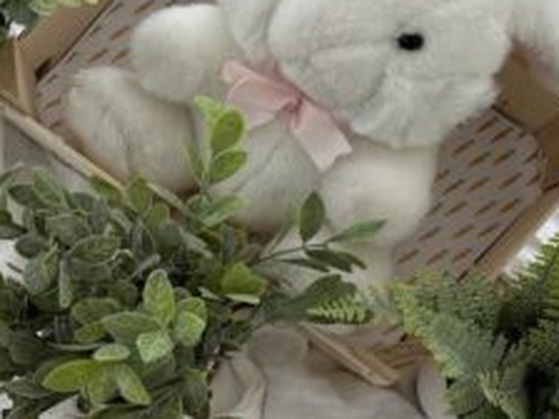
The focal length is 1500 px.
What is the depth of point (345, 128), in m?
0.885
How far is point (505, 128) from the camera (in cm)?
95.8
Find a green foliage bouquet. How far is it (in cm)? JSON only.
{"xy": [111, 305], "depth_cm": 74.2}
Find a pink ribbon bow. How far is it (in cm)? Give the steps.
Location: (290, 105)
Edges: (223, 68), (345, 153)
Size in the image = √((345 − 223)² + (153 − 68)²) = 149 px
True size ≈ 8.7 cm
Distance = focal length × true size ÷ size in the image = 1500 × 8.7 ÷ 149 = 87.6 cm
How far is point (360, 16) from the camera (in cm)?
82.0
